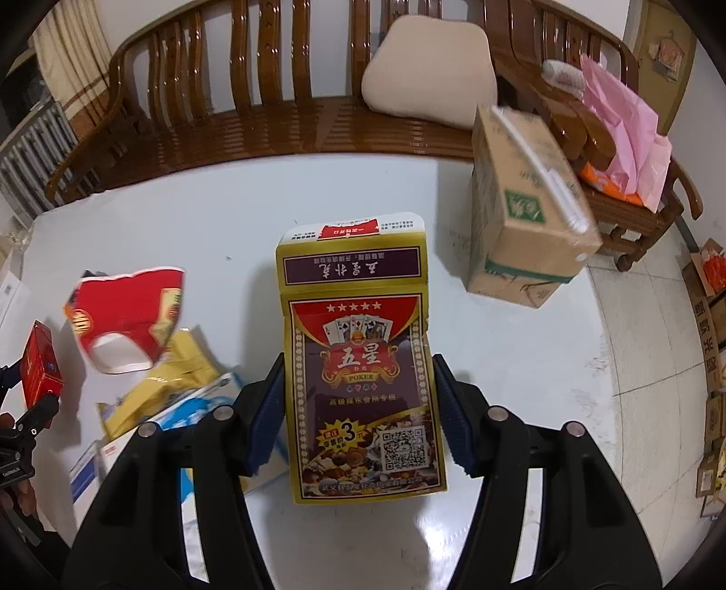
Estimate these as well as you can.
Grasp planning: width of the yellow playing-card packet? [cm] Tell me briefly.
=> Just about 5.6 centimeters.
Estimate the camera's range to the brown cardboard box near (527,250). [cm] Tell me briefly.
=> About 11.0 centimeters from the camera.
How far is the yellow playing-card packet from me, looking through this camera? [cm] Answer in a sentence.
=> The depth is 9.5 centimeters.
